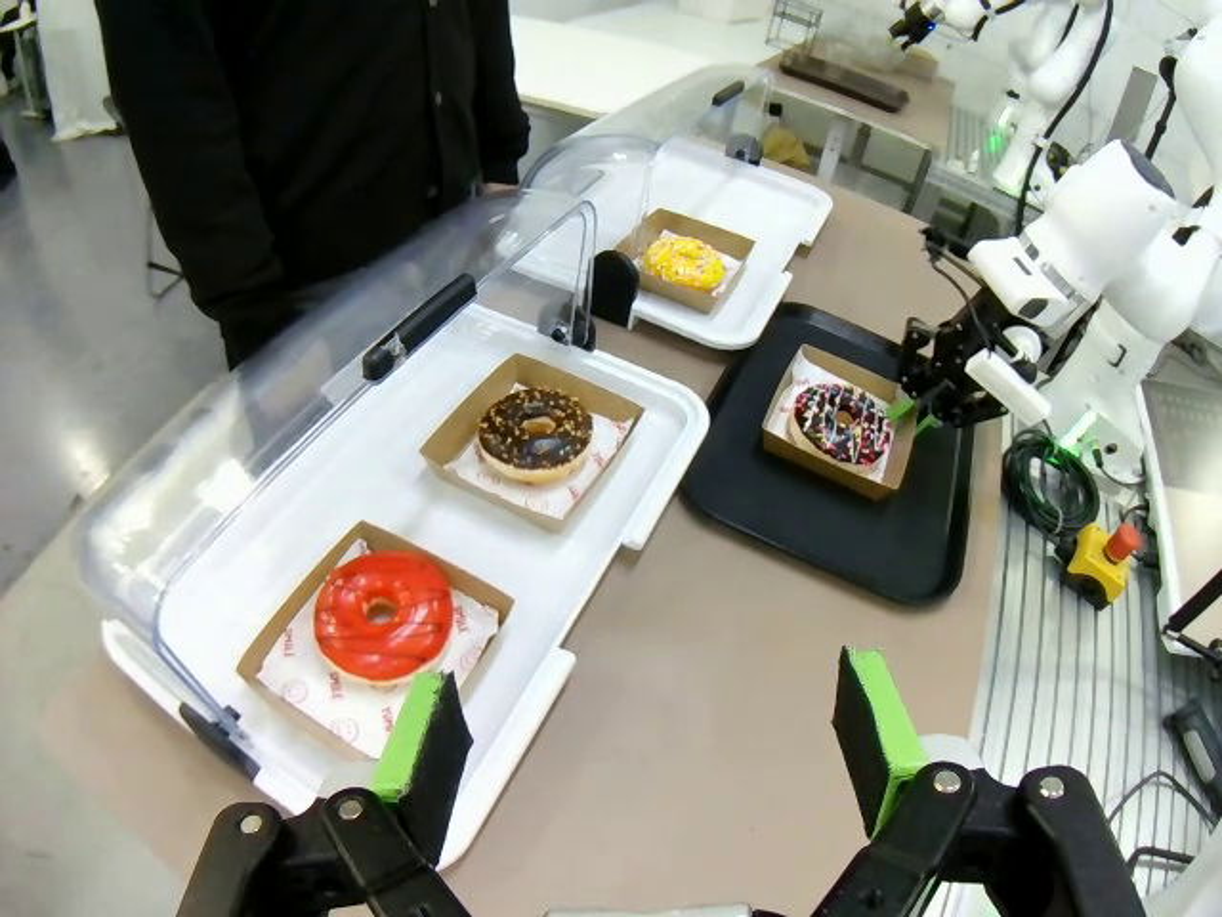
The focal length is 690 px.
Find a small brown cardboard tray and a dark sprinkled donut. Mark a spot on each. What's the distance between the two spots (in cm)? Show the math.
Small brown cardboard tray: at (451, 438), depth ~ 52.9 cm
Dark sprinkled donut: at (537, 428), depth ~ 54.1 cm
Difference across the image ~ 6.8 cm
Depth difference = 54.1 - 52.9 = 1.2 cm
Straight-line distance = sqrt(difference across the image**2 + depth difference**2) = sqrt(6.8**2 + 1.2**2) = 6.9 cm
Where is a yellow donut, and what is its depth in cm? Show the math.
Position in the image: (690, 262)
Edges: (648, 250), (723, 272)
Size in pixels = sqrt((723 - 648)**2 + (272 - 250)**2) = 78 px
Real size ~ 8.5 cm
Distance = focal length * real size / size in pixels = 690 * 8.5 / 78 = 75.2 cm
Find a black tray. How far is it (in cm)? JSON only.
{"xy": [898, 545], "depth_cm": 54.9}
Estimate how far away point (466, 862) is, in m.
0.358
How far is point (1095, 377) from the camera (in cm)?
72.5
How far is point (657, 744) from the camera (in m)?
0.422
